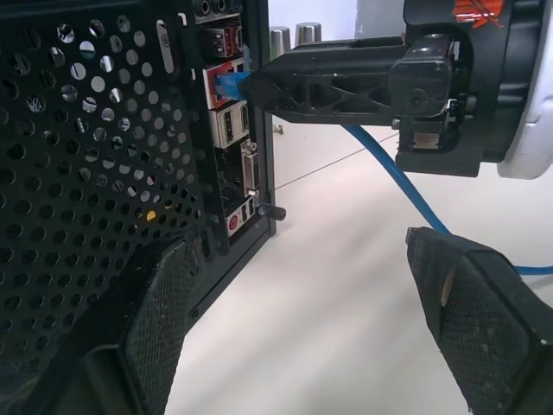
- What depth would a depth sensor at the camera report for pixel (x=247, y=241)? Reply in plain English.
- Pixel (x=247, y=241) lies at roughly 23.6 centimetres from the camera.
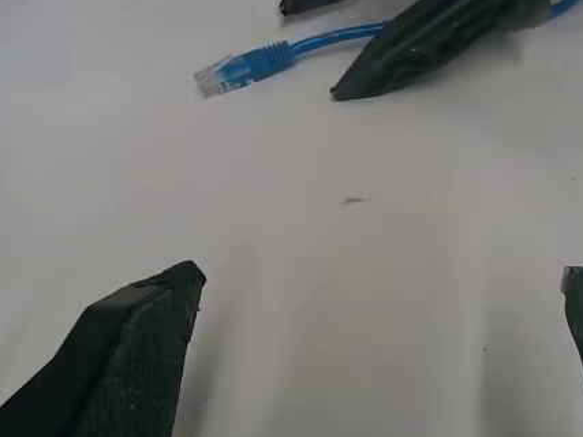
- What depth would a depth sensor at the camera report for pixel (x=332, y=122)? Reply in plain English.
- Pixel (x=332, y=122) lies at roughly 20.1 centimetres from the camera.
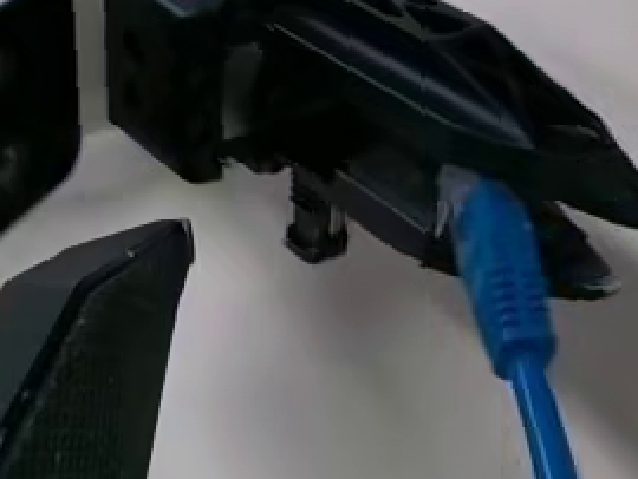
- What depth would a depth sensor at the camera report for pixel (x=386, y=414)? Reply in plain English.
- Pixel (x=386, y=414) lies at roughly 21.5 centimetres from the camera.
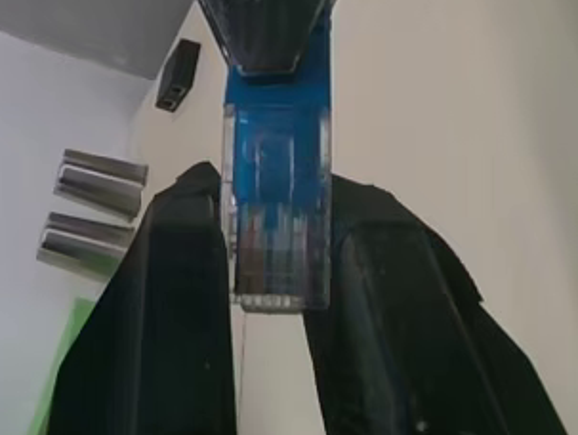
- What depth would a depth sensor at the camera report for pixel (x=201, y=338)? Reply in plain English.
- Pixel (x=201, y=338) lies at roughly 6.6 centimetres from the camera.
